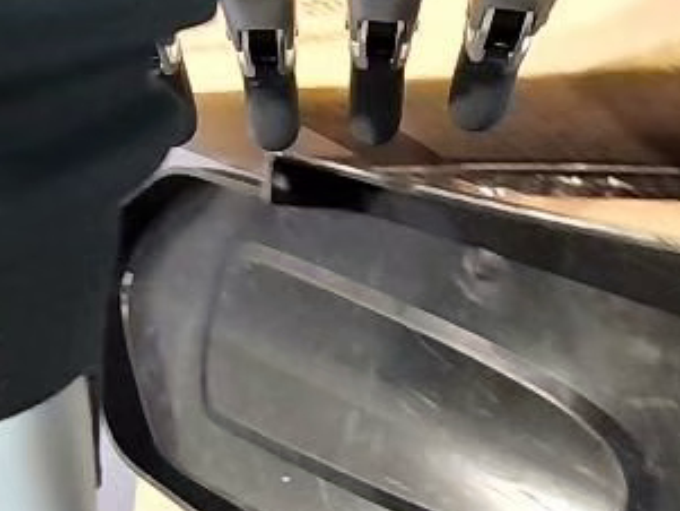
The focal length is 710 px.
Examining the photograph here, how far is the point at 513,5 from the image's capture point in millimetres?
132

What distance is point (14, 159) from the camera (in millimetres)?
55

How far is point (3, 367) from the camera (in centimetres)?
6.6

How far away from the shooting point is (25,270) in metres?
0.061

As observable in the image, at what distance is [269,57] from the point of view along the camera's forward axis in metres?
0.153

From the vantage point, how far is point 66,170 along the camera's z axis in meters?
0.059

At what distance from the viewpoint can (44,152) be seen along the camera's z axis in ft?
0.186

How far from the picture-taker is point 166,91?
0.065m
